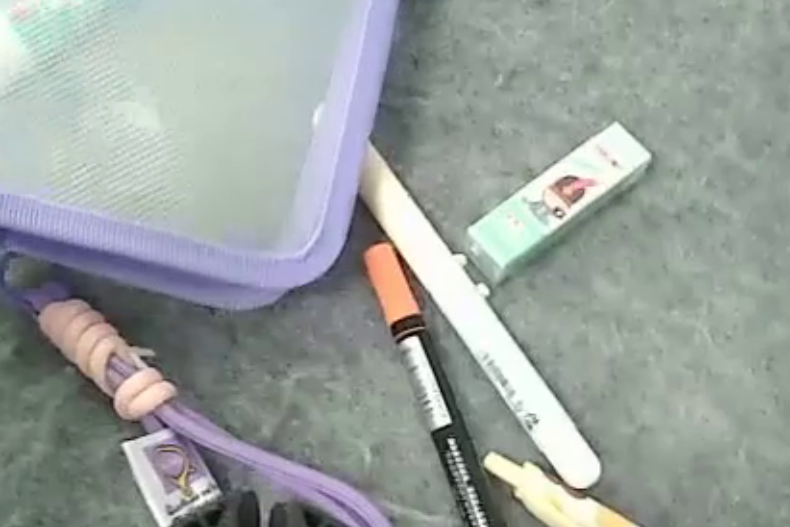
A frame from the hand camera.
<question>Moving the small tag at (177, 485) which way, right or left, would make it less off-centre in the picture?</question>
<answer>right</answer>
<question>If the centre marker had to be moved to sit on the small tag at (177, 485), should the marker go right or left?</question>
<answer>left</answer>
